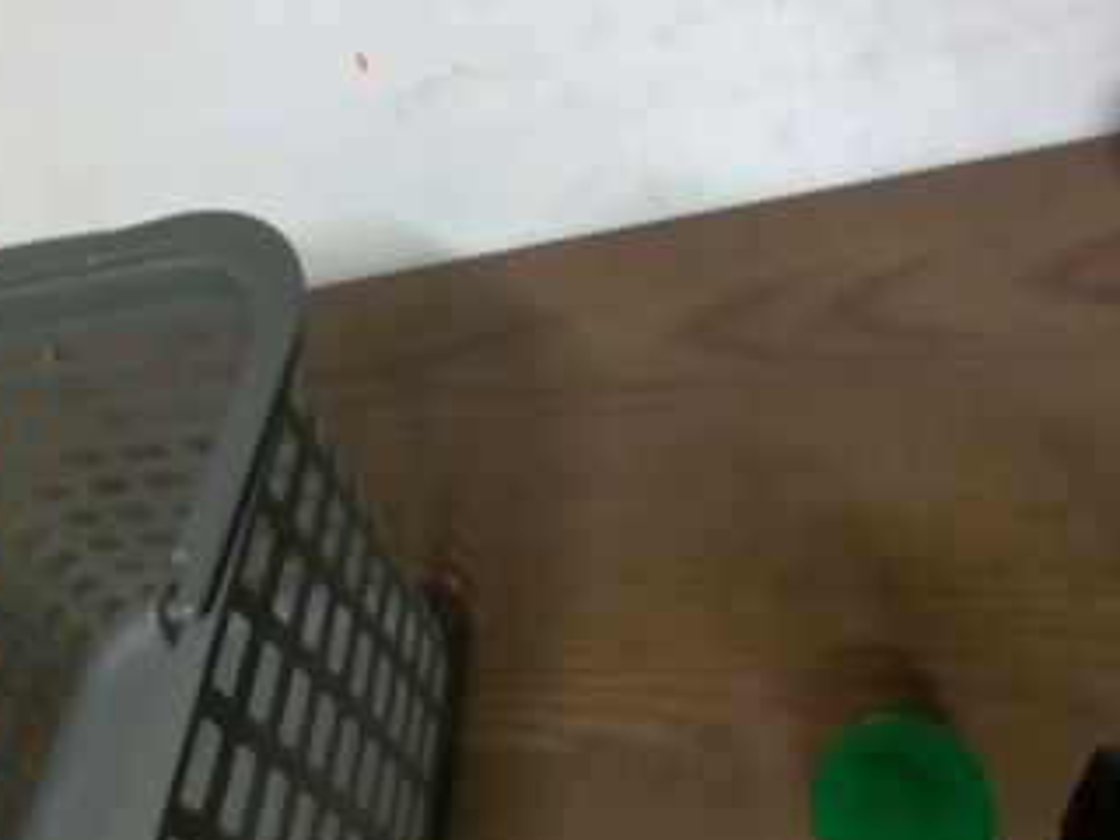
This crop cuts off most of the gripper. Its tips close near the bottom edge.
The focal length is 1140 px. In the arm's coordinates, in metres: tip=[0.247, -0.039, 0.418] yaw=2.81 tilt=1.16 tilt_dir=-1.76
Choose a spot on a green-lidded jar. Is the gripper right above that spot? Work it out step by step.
Green-lidded jar: pixel (901, 792)
Going straight down, the gripper lands: below the picture
Gap right in the picture ≈ 0.037 m
Gap up in the picture ≈ 0.117 m
Picture right, in the arm's axes = (cos(yaw), sin(yaw)) = (cos(2.81), sin(2.81)) = (-0.946, 0.326)
Picture up, in the arm's axes = (-sin(yaw), cos(yaw)) = (-0.326, -0.946)
Move = gap right × picture right + gap up × picture up = 0.037 × (-0.946, 0.326) + 0.117 × (-0.326, -0.946) = (-0.073, -0.099) m
Target = tip + move = (0.247, -0.039) + (-0.073, -0.099) = (0.174, -0.138) m
Length of the move = √((-0.073)² + (-0.099)²) = 0.123 m
Lined up (within 0.02 m)? 0.123 ≥ 0.02, so no
